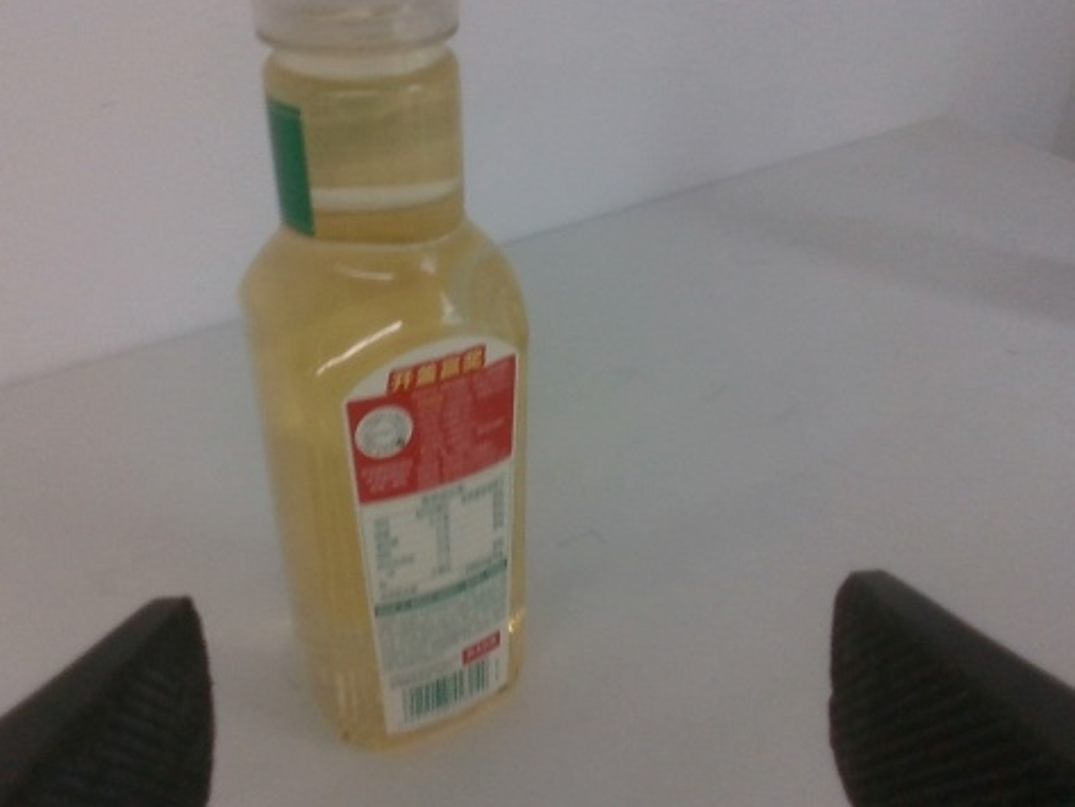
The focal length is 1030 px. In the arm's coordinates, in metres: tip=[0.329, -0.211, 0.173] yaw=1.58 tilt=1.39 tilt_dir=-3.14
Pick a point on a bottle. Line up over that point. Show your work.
Bottle: pixel (392, 444)
Spot straight below the gripper: below the picture
Gap right in the picture ≈ -0.026 m
Gap up in the picture ≈ 0.107 m
Picture right, in the arm's axes = (cos(yaw), sin(yaw)) = (cos(1.58), sin(1.58)) = (-0.009, 1.000)
Picture up, in the arm's axes = (-sin(yaw), cos(yaw)) = (-1.000, -0.009)
Move = gap right · picture right + gap up · picture up = -0.026 · (-0.009, 1.000) + 0.107 · (-1.000, -0.009) = (-0.107, -0.027) m
New position = tip + move = (0.329, -0.211) + (-0.107, -0.027) = (0.222, -0.238) m
Length of the move = √((-0.107)² + (-0.027)²) = 0.110 m
Lined up before the move (within 0.02 m)? 0.110 ≥ 0.02, so no
